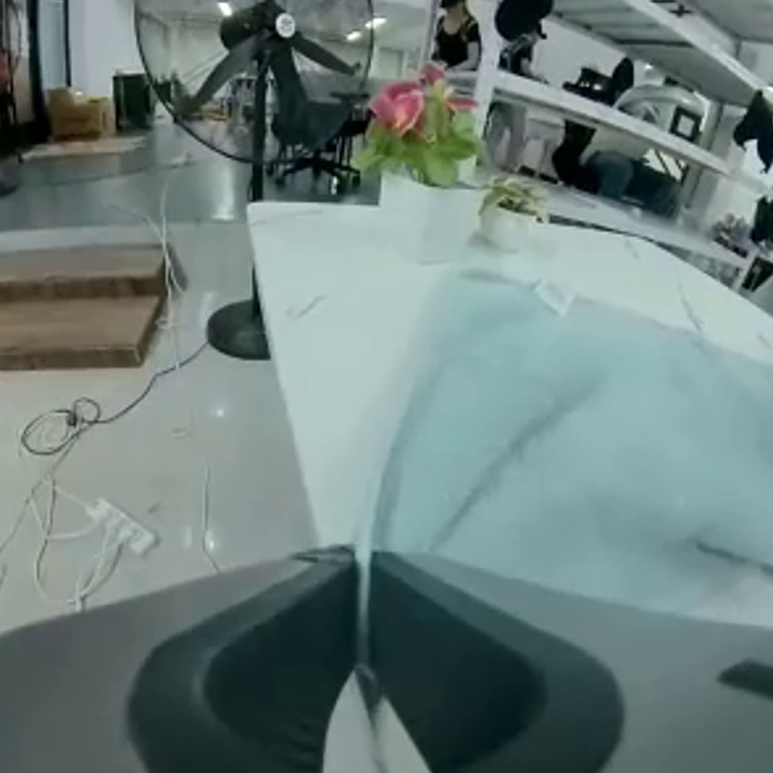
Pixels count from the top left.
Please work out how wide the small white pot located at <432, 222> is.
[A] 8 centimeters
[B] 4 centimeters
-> A
